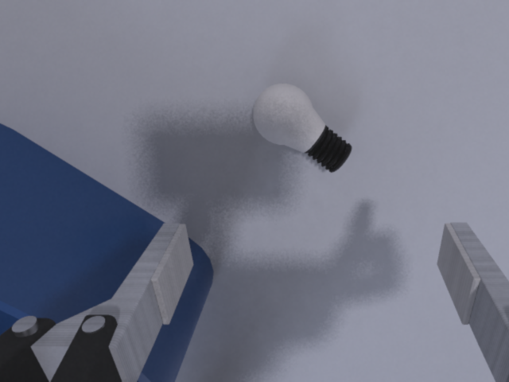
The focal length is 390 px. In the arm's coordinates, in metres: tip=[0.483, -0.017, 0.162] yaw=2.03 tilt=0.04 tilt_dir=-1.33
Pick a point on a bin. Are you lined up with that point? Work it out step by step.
Bin: pixel (60, 245)
Going straight down, the gripper lands at: (319, 157)
Offset right in the image ≈ -0.116 m
Offset up in the image ≈ -0.029 m
Image right, in the arm's axes = (cos(yaw), sin(yaw)) = (cos(2.03), sin(2.03)) = (-0.443, 0.896)
Image up, in the arm's axes = (-sin(yaw), cos(yaw)) = (-0.896, -0.443)
Move = offset right × image right + offset up × image up = -0.116 × (-0.443, 0.896) + (-0.029) × (-0.896, -0.443) = (0.077, -0.091) m
Goal = tip + move = (0.483, -0.017) + (0.077, -0.091) = (0.560, -0.108) m
Length of the move = √(0.077² + (-0.091)²) = 0.119 m
Lined up (within 0.02 m)? 0.119 ≥ 0.02, so no
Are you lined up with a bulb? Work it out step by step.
Bulb: pixel (298, 126)
Going straight down, the gripper lands at: (319, 157)
Offset right in the image ≈ -0.008 m
Offset up in the image ≈ 0.020 m
Image right, in the arm's axes = (cos(yaw), sin(yaw)) = (cos(2.03), sin(2.03)) = (-0.443, 0.896)
Image up, in the arm's axes = (-sin(yaw), cos(yaw)) = (-0.896, -0.443)
Move = offset right × image right + offset up × image up = -0.008 × (-0.443, 0.896) + 0.020 × (-0.896, -0.443) = (-0.014, -0.016) m
Goal = tip + move = (0.483, -0.017) + (-0.014, -0.016) = (0.469, -0.033) m
Length of the move = √((-0.014)² + (-0.016)²) = 0.021 m
Lined up (within 0.02 m)? 0.021 ≥ 0.02, so no
